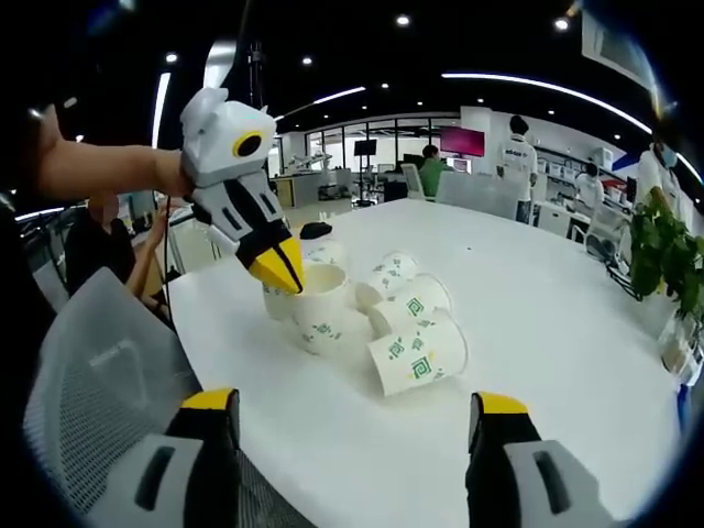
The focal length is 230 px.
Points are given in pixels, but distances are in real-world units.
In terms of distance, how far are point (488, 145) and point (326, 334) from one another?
5.152 meters

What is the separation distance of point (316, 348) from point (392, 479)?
0.163 metres

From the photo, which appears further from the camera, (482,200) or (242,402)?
(482,200)

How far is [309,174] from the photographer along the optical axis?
15.045 feet

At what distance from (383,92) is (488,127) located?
2313mm

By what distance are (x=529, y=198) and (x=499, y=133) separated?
2.867m

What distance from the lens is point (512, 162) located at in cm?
162.9

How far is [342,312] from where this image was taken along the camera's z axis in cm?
24.4

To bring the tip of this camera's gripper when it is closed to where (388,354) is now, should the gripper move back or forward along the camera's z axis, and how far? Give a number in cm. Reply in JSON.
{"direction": "forward", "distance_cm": 6.5}

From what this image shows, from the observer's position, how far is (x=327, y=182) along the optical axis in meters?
4.936

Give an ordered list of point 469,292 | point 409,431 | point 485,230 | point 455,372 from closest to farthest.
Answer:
point 409,431 → point 455,372 → point 469,292 → point 485,230

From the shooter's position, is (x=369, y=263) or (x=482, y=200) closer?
(x=369, y=263)

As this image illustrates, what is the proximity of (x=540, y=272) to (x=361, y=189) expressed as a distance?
15.587ft

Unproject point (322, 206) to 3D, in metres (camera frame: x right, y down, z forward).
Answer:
(-0.666, -1.690, 4.798)

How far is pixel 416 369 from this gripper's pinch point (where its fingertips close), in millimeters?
75

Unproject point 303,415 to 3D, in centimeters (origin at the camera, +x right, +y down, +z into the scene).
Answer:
(-4.8, 12.6, 19.3)

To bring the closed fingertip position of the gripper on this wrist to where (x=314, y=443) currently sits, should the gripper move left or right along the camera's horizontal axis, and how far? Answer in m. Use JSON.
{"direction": "left", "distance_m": 0.046}

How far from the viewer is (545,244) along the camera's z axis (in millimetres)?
614

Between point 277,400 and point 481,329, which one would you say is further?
point 481,329

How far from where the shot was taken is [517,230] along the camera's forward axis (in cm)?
74.2

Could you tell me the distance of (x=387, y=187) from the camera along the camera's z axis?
4.140 m

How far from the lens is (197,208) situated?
6.44 inches

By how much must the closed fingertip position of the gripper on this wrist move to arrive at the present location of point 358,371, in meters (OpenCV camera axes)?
(-0.006, 0.040, 0.114)

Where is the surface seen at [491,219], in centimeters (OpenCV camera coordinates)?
(60.7, -28.5, 86.4)

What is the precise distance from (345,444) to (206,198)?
0.246 metres

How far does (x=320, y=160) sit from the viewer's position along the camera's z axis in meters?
4.731

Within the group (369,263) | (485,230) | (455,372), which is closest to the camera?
(455,372)
